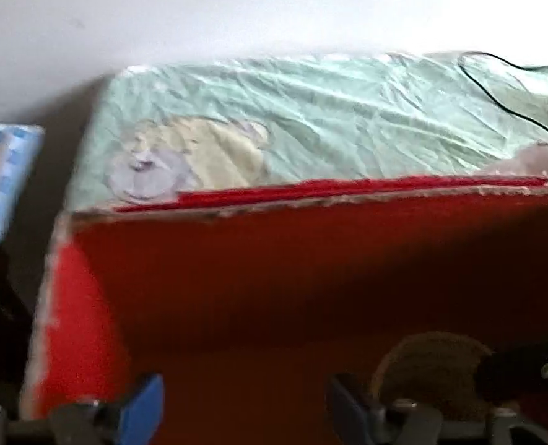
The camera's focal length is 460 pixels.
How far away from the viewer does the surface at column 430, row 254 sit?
~229 millimetres
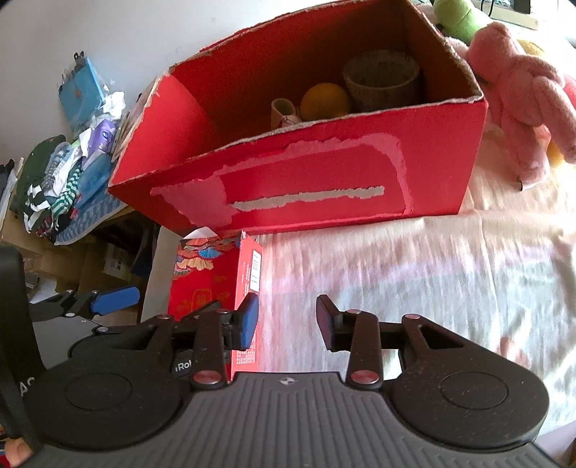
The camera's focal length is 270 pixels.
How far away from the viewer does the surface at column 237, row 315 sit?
~95 millimetres
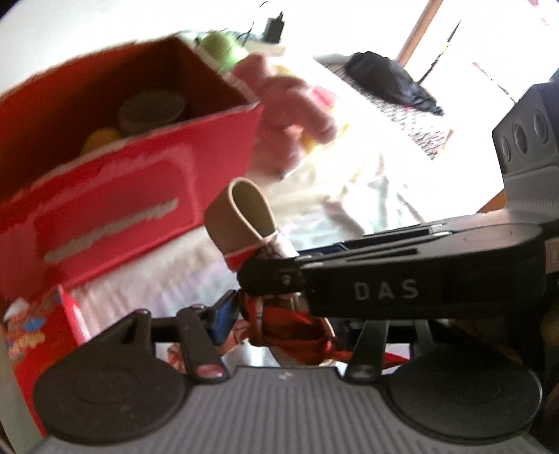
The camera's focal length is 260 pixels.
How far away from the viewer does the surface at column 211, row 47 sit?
~280 millimetres
